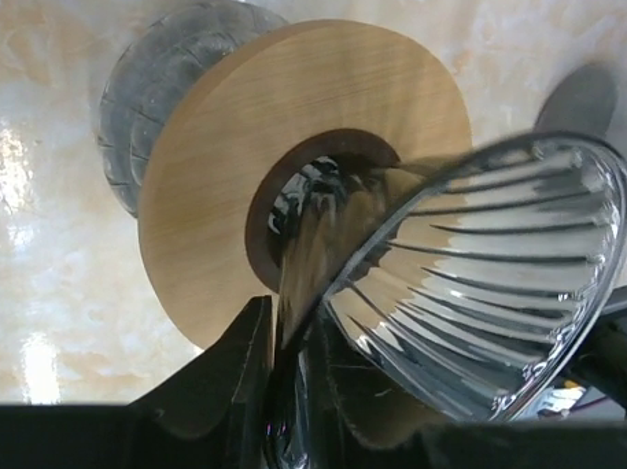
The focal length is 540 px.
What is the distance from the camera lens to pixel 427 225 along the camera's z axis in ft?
0.588

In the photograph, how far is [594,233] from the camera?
155 millimetres

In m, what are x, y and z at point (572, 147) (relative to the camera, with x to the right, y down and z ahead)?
(0.065, -0.022, 0.139)

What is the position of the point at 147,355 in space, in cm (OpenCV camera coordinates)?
(-9.5, 6.9, 29.9)

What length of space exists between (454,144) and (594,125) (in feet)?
0.903

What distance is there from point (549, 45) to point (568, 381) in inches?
14.79

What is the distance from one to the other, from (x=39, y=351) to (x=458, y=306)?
0.208 metres

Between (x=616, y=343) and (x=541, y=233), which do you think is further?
(x=616, y=343)

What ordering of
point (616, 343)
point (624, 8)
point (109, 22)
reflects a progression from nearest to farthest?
point (109, 22), point (624, 8), point (616, 343)

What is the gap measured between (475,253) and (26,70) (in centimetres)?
18.2

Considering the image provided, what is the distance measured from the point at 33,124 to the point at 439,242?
0.554ft

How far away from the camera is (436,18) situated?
29.3cm

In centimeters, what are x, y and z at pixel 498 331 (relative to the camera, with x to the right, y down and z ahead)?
(6.1, 3.2, 18.0)

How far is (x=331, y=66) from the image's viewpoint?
0.482 feet

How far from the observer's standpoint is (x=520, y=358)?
177 mm

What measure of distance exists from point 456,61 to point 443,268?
6.93 inches

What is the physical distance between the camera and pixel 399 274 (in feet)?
0.610

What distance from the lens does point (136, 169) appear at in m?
0.240

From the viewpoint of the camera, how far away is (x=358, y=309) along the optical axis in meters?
0.185

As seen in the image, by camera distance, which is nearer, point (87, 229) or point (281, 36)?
point (281, 36)

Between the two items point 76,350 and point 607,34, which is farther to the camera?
point 607,34

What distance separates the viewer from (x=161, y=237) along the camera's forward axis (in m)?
0.150

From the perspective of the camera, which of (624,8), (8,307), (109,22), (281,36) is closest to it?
(281,36)
